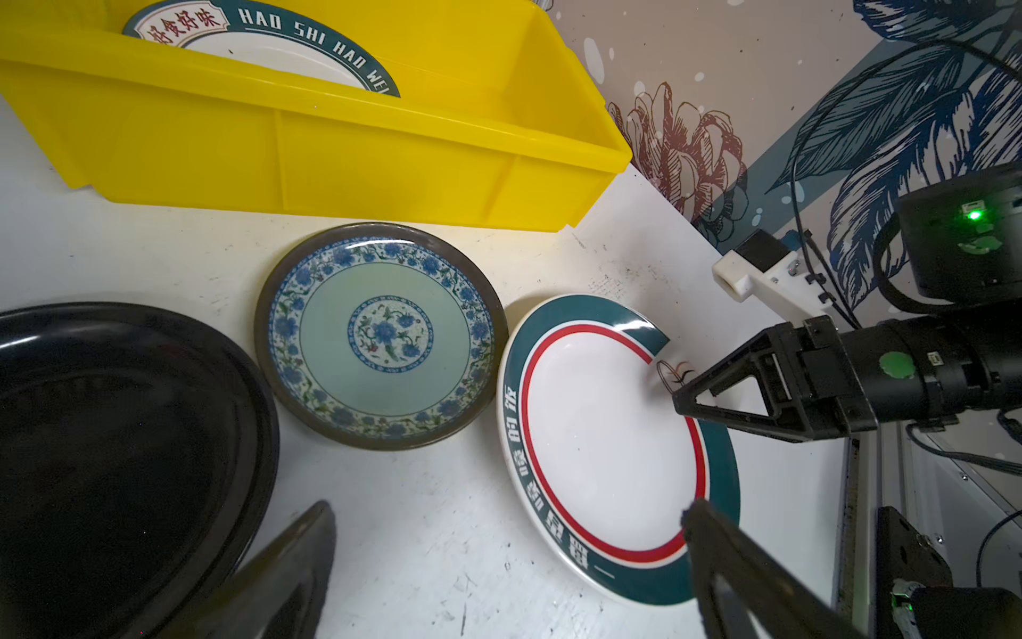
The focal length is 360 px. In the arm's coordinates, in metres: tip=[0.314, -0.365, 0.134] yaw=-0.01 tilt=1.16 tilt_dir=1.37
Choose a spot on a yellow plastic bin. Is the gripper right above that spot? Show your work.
Yellow plastic bin: pixel (331, 165)
Going straight down, the gripper lands at: (412, 562)
Offset right in the picture ~ -0.092 m
Offset up in the picture ~ 0.192 m
Picture right, in the arm's axes = (cos(yaw), sin(yaw)) = (cos(-0.01), sin(-0.01)) = (1.000, -0.010)
Picture up, in the arm's axes = (-sin(yaw), cos(yaw)) = (0.010, 1.000)
Move = offset right * picture right + offset up * picture up = -0.092 * (1.000, -0.010) + 0.192 * (0.010, 1.000) = (-0.090, 0.193) m
Goal = tip + move = (0.314, -0.365) + (-0.090, 0.193) = (0.224, -0.172) m
Length of the move = sqrt((-0.090)**2 + 0.193**2) = 0.213 m
Lined up (within 0.02 m)? 0.213 >= 0.02, so no
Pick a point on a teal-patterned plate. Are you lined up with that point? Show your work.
Teal-patterned plate: pixel (381, 334)
Going straight down, the gripper lands at: (412, 562)
Offset right in the picture ~ -0.039 m
Offset up in the picture ~ 0.115 m
Picture right, in the arm's axes = (cos(yaw), sin(yaw)) = (cos(-0.01), sin(-0.01)) = (1.000, -0.010)
Picture up, in the arm's axes = (-sin(yaw), cos(yaw)) = (0.010, 1.000)
Move = offset right * picture right + offset up * picture up = -0.039 * (1.000, -0.010) + 0.115 * (0.010, 1.000) = (-0.038, 0.115) m
Goal = tip + move = (0.314, -0.365) + (-0.038, 0.115) = (0.276, -0.250) m
Length of the move = sqrt((-0.038)**2 + 0.115**2) = 0.121 m
Lined up (within 0.02 m)? 0.121 >= 0.02, so no
